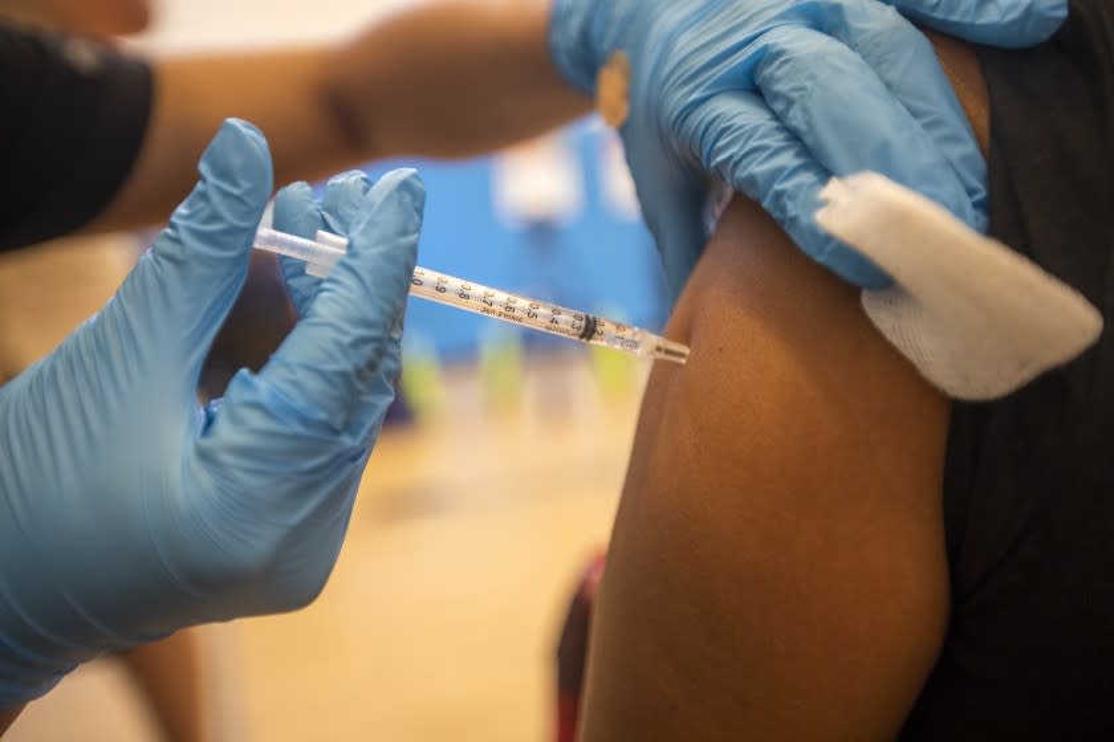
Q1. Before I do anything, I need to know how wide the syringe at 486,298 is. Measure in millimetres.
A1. 6 millimetres.

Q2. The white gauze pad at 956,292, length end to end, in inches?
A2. 2.3 inches.

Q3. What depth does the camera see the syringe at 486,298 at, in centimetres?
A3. 31.3 centimetres.

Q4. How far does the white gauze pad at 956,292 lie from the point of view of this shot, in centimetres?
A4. 25.1 centimetres.

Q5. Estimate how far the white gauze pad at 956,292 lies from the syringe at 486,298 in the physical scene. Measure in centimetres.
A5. 11.7 centimetres.

